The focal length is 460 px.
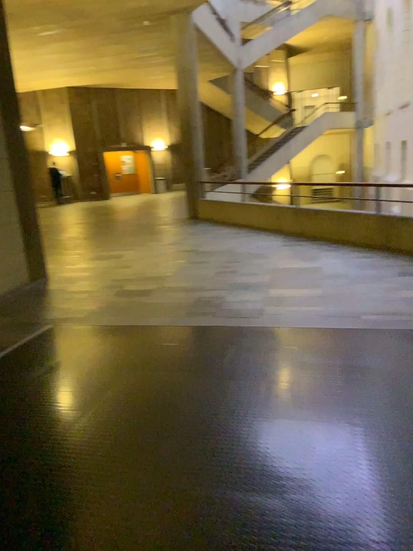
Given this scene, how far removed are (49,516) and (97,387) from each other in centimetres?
116

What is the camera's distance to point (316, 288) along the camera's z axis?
4965 millimetres

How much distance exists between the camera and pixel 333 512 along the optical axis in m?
1.74

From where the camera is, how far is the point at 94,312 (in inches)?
186

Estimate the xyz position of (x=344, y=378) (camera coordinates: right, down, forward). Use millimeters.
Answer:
(872, 688, 2869)

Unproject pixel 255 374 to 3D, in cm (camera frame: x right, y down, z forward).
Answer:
(33, 69, 301)

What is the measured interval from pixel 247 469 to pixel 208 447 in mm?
252

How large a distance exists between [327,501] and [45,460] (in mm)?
1305

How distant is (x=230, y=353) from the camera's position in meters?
3.45

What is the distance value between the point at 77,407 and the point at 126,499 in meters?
0.92

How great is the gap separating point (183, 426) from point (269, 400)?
543 millimetres

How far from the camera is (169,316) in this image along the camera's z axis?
14.7ft

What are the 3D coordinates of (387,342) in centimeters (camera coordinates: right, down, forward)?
(139, 56, 348)

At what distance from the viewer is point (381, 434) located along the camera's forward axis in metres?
2.23

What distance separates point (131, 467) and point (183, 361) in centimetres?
128

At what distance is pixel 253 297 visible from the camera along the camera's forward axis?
4875 mm

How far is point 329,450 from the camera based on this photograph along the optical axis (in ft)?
7.00

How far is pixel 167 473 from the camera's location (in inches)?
80.1

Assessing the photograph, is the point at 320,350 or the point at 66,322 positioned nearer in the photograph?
the point at 320,350
